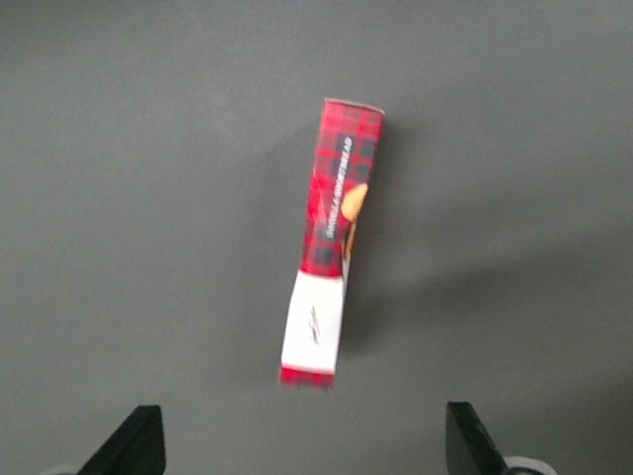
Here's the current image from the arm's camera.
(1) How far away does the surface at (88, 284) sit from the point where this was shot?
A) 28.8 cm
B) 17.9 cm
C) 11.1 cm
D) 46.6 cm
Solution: D
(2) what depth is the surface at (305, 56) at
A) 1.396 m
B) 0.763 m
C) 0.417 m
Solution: C
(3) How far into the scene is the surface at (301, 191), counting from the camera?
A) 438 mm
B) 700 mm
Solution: A
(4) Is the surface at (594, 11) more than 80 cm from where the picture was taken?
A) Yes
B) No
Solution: B
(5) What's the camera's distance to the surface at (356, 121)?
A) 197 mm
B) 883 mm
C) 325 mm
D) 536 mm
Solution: C
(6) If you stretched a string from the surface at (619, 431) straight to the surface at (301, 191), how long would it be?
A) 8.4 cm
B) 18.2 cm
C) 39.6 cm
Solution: C
